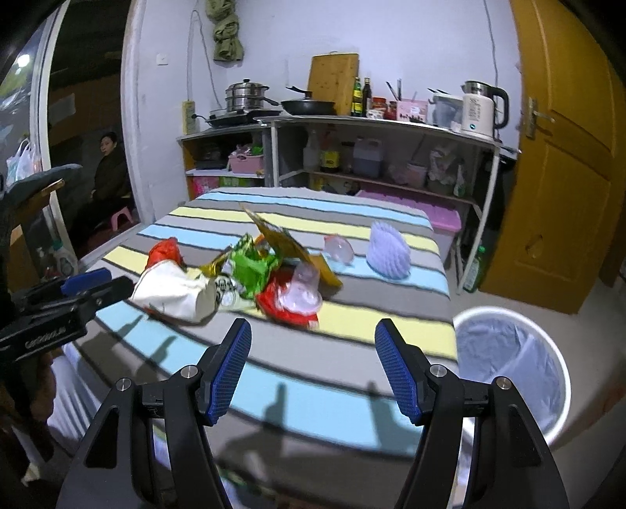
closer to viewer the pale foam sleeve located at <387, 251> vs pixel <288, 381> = pixel <288, 381>
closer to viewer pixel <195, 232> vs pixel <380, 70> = pixel <195, 232>
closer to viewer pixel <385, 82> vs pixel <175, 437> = pixel <175, 437>
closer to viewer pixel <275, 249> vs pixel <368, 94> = pixel <275, 249>
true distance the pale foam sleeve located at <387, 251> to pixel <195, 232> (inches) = 14
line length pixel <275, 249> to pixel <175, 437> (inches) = 10
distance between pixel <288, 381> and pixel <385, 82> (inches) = 58
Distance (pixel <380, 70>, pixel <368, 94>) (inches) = 7
